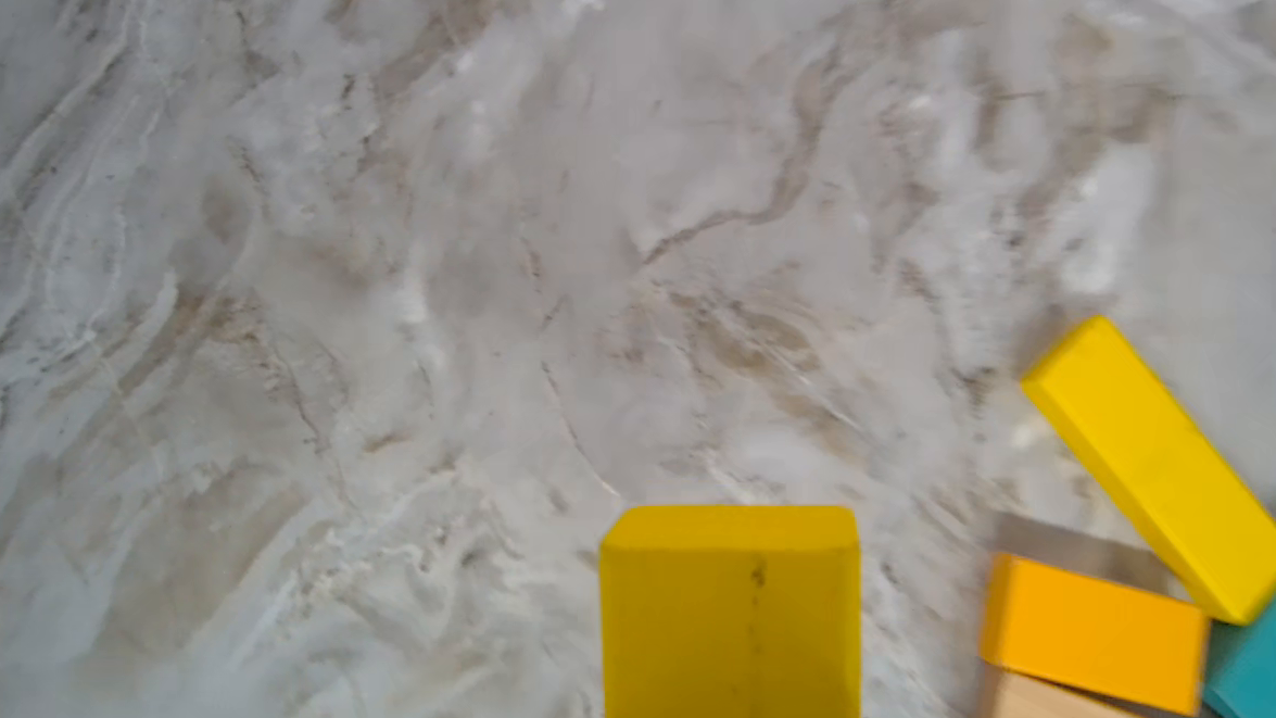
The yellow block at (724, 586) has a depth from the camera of 78 millimetres.
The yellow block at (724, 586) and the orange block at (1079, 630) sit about 176 millimetres from each other.
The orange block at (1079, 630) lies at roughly 213 millimetres from the camera.
